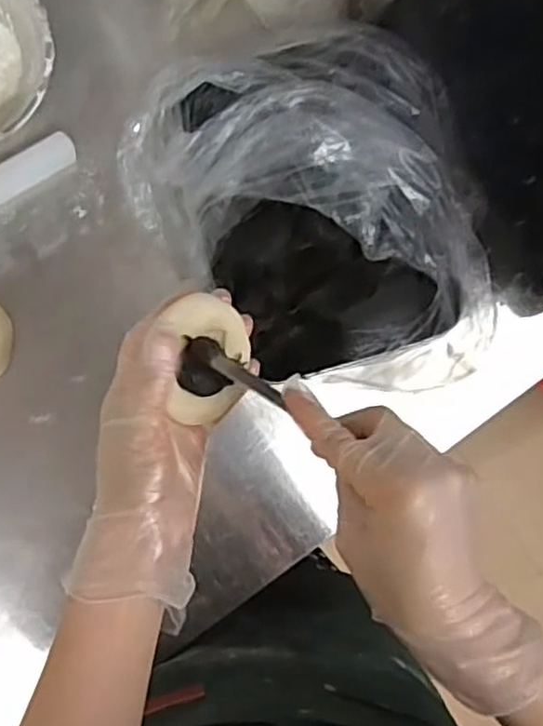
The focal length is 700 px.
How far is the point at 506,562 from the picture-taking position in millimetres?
1472

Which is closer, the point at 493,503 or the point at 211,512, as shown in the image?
the point at 211,512

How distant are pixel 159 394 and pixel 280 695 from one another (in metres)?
0.26

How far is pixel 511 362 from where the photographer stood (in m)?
0.73

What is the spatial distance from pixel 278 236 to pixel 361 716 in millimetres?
348

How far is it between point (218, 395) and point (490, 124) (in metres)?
0.40

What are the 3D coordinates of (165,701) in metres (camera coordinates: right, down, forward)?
(-0.077, 0.244, 0.474)

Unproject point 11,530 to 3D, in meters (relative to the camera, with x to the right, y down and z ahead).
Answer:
(-0.226, 0.146, 0.564)

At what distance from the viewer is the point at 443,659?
0.35 metres

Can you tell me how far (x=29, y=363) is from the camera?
1.880 ft

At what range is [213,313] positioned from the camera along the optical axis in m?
0.41

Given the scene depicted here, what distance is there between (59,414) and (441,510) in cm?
35.0

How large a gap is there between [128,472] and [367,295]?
0.26 meters

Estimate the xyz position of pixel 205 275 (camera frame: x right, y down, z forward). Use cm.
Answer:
(-5.6, -6.7, 55.9)

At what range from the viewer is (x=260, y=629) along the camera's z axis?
2.008 ft

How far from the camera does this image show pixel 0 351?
536 millimetres

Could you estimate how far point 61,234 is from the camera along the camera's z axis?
0.58 m

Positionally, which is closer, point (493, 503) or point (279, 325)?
point (279, 325)

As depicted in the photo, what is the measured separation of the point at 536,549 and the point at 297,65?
48.65 inches

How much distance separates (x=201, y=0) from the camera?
58.8 cm
